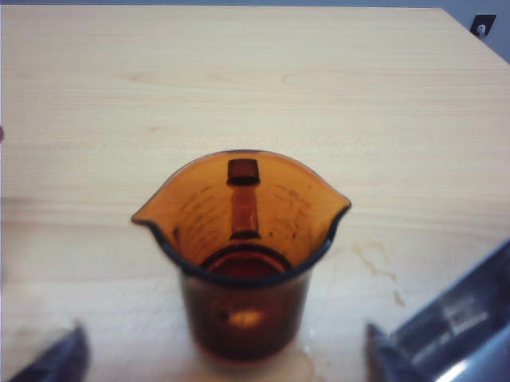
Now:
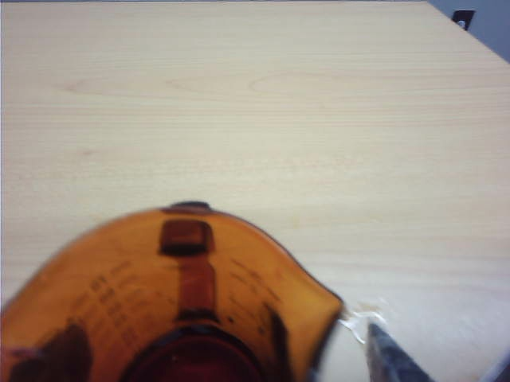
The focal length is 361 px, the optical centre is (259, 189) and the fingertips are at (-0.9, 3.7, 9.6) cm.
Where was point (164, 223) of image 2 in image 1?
[230, 161]
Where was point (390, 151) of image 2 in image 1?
[399, 134]
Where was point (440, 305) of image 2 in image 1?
[430, 244]
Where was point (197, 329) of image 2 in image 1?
[248, 246]
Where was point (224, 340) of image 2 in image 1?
[263, 253]
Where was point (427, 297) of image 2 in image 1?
[420, 238]
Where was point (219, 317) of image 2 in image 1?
[262, 234]
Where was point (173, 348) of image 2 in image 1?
[231, 258]
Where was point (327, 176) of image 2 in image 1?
[346, 151]
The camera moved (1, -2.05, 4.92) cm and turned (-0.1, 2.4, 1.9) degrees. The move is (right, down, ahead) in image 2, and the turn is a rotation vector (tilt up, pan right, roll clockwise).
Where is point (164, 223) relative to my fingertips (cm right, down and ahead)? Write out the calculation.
Same point in image 1: (230, 161)
Lens distortion: small
Without the rotation = (230, 161) rotated by (0.1, -2.4, -1.9) degrees = (214, 161)
Parallax in y = 161 − 223 = -62 px
Pixels from centre = 161 − 189 = -28 px
Depth = (focal length × move down − pixels from centre × move ahead) / parallax = (361 × (-2.05) − (-28) × 4.92) / (-62) = (-740.05 − (-137.76)) / (-62) = -602.29 / (-62) = 9.7 cm
Right of the camera = (x − centre x) × depth / focal length = (164 − 259) × 9.7 / 361 = -2.6 cm
Down from the camera = (y − centre y) × depth / focal length = (223 − 189) × 9.7 / 361 = 0.9 cm
Offset = (right, down, depth) − fingertips = (-2.6, 0.9, 9.7) − (-0.9, 3.7, 9.6) = (-1.7, -2.8, 0.1) cm
Between the fingers? no
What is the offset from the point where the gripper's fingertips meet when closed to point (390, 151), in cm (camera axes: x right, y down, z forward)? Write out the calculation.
Same point in image 1: (399, 134)
Lens distortion: small
Without the rotation = (399, 134) rotated by (0.1, -2.4, -1.9) degrees = (380, 130)
Parallax in y = 130 − 151 = -21 px
Pixels from centre = 130 − 189 = -59 px
Depth = (focal length × move down − pixels from centre × move ahead) / parallax = (361 × (-2.05) − (-59) × 4.92) / (-21) = (-740.05 − (-290.28)) / (-21) = -449.77 / (-21) = 21.4 cm
Right of the camera = (x − centre x) × depth / focal length = (390 − 259) × 21.4 / 361 = 7.8 cm
Down from the camera = (y − centre y) × depth / focal length = (151 − 189) × 21.4 / 361 = -2.3 cm
Offset = (right, down, depth) − fingertips = (7.8, -2.3, 21.4) − (-0.9, 3.7, 9.6) = (8.7, -6.0, 11.8) cm
Between the fingers? no
